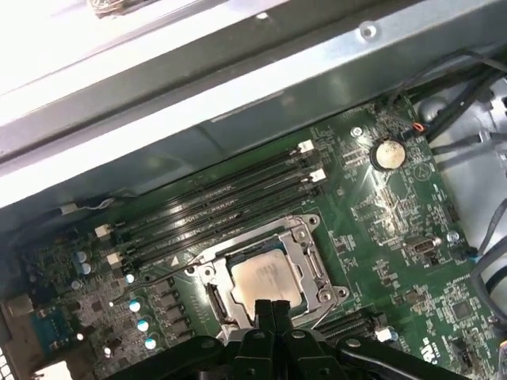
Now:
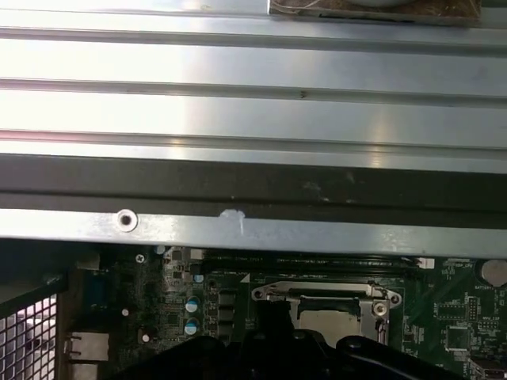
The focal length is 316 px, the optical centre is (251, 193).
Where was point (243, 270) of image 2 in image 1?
[168, 254]
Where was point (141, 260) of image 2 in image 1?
[77, 285]
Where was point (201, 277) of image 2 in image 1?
[131, 276]
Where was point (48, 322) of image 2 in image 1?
[1, 373]
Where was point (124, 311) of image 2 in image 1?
[79, 335]
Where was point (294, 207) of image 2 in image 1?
moved
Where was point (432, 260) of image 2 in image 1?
[320, 171]
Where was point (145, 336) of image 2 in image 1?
[106, 349]
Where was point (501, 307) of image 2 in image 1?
[412, 184]
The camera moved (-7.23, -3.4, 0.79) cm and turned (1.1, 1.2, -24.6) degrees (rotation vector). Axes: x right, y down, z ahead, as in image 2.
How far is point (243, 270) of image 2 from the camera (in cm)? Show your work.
Same point in image 1: (168, 254)
Lens distortion: small
Without the rotation = (168, 254) rotated by (-1.1, -1.2, 24.6) degrees = (141, 219)
Shift in x = 141 - 243 = -102 px
Pixels from centre = 141 - 251 = -110 px
Depth = (focal length * move right - pixels from centre * move ahead) / shift = (316 * (-7.23) - (-110) * 0.79) / (-102) = (-2284.68 - (-86.9)) / (-102) = -2197.78 / (-102) = 21.5 cm
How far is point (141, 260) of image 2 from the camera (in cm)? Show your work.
Same point in image 1: (77, 285)
Lens distortion: small
Without the rotation = (77, 285) rotated by (-1.1, -1.2, 24.6) degrees = (44, 209)
Shift in x = 44 - 141 = -97 px
Pixels from centre = 44 - 251 = -207 px
Depth = (focal length * move right - pixels from centre * move ahead) / shift = (316 * (-7.23) - (-207) * 0.79) / (-97) = (-2284.68 - (-163.53)) / (-97) = -2121.15 / (-97) = 21.9 cm
